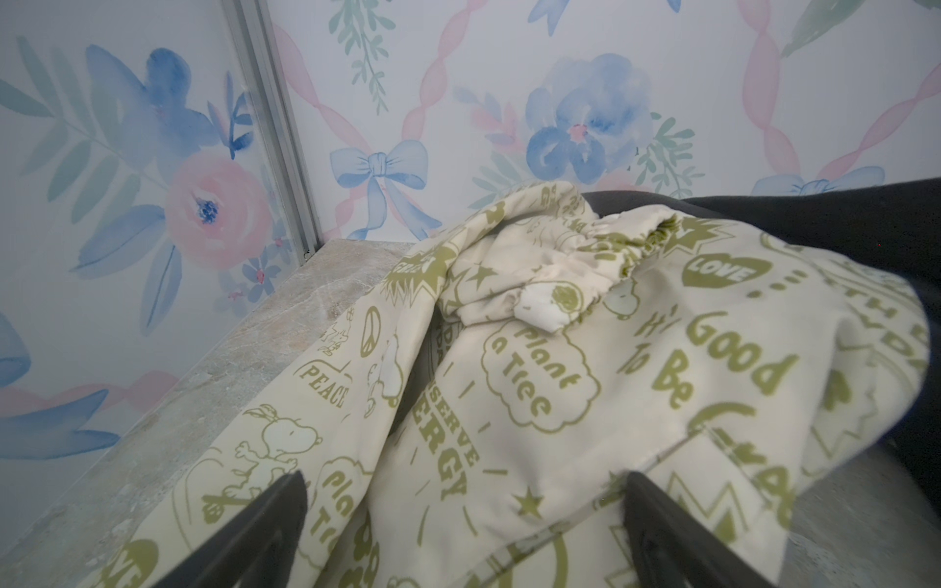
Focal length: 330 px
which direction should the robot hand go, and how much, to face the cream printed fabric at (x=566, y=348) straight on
3.6 cm to the right and 2.3 cm up to line up with the cream printed fabric at (x=566, y=348).

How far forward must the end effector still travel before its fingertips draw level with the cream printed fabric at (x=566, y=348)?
Something like 3.2 cm.

